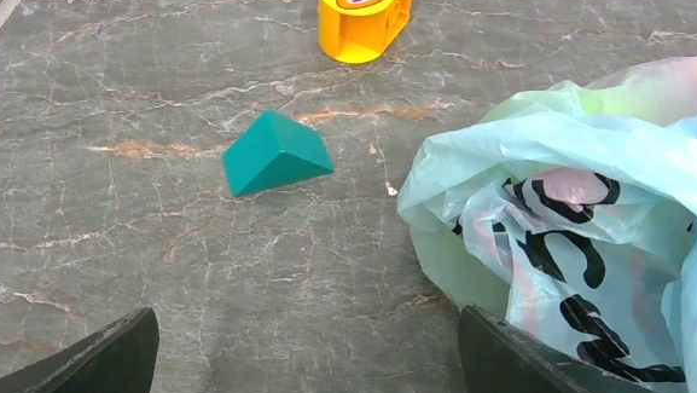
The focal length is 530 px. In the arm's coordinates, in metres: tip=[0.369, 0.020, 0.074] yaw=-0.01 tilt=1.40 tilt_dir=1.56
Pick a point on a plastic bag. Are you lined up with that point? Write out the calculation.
Plastic bag: pixel (610, 212)
Where the gripper would land if it went straight down: (309, 384)
Gap right in the image ≈ 0.073 m
Gap up in the image ≈ 0.013 m
Image right, in the arm's axes = (cos(yaw), sin(yaw)) = (cos(-0.01), sin(-0.01)) = (1.000, -0.010)
Image up, in the arm's axes = (-sin(yaw), cos(yaw)) = (0.010, 1.000)
Move = gap right × image right + gap up × image up = 0.073 × (1.000, -0.010) + 0.013 × (0.010, 1.000) = (0.073, 0.012) m
Goal = tip + move = (0.369, 0.020) + (0.073, 0.012) = (0.442, 0.032) m
Distance to move = √(0.073² + 0.012²) = 0.074 m
Lined up (within 0.02 m)? 0.074 ≥ 0.02, so no
